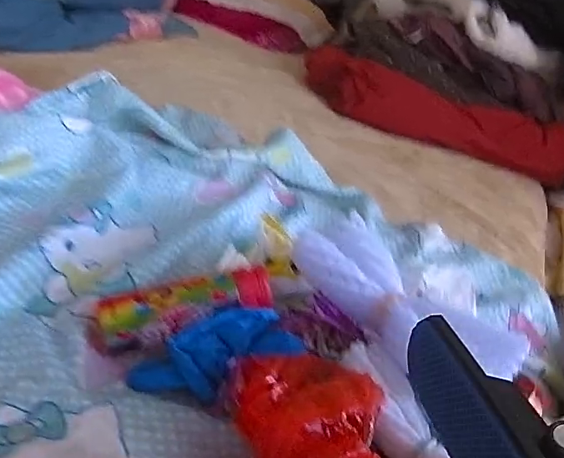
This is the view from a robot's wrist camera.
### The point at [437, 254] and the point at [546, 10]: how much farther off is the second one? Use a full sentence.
Compared with the point at [437, 254], the point at [546, 10] is farther from the lens by 0.426 meters.

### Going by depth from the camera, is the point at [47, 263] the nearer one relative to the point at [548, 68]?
Yes.

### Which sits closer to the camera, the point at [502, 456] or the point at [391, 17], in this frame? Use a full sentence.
Between the point at [502, 456] and the point at [391, 17], the one more in the foreground is the point at [502, 456].

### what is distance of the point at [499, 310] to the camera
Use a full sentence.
The camera sees the point at [499, 310] at a depth of 0.406 meters.

